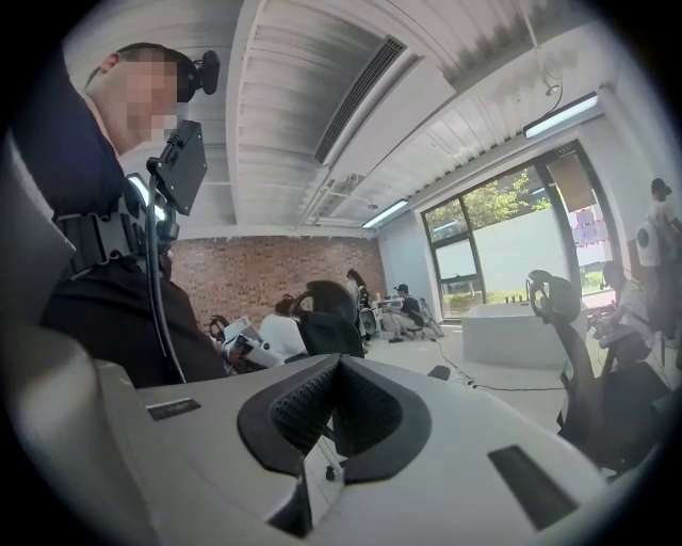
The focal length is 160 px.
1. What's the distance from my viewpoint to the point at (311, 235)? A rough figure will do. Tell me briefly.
The z-distance from the camera to the point at (311, 235) is 4.5 m.
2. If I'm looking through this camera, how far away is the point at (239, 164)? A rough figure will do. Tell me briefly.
The z-distance from the camera to the point at (239, 164) is 2.1 m.
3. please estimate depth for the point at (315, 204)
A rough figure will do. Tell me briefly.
The point at (315, 204) is at a depth of 3.2 m.
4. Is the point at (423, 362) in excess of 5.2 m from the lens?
No.
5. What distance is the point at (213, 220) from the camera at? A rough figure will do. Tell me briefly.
The point at (213, 220) is at a depth of 3.3 m.
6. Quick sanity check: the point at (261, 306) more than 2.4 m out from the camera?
Yes.
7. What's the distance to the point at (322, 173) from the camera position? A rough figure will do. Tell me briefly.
The distance between the lens and the point at (322, 173) is 2.8 m.
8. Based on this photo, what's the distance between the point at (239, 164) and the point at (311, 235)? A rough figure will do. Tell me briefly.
Going straight from the point at (239, 164) to the point at (311, 235) covers 2.6 m.
